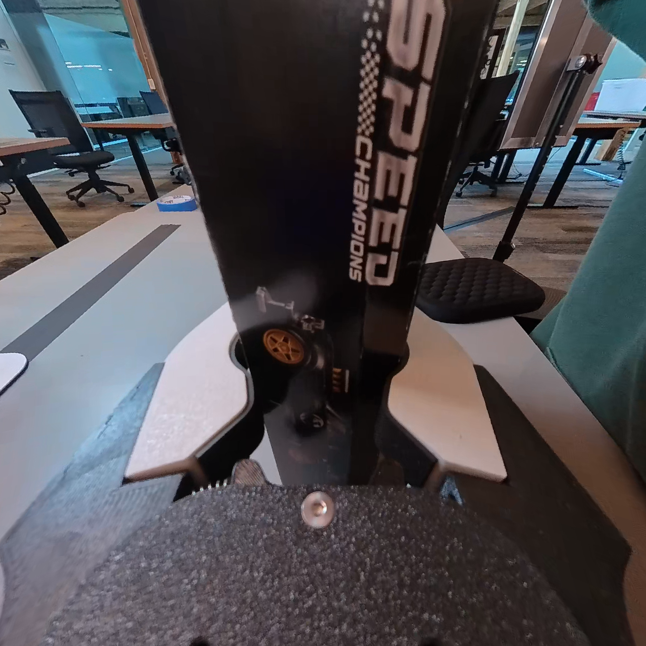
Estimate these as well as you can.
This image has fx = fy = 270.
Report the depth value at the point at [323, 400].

9.0 centimetres

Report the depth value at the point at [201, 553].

4.3 centimetres

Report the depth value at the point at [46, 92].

279.6 centimetres

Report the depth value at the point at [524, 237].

230.4 centimetres

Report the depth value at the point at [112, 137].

484.8 centimetres

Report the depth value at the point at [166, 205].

68.7 centimetres

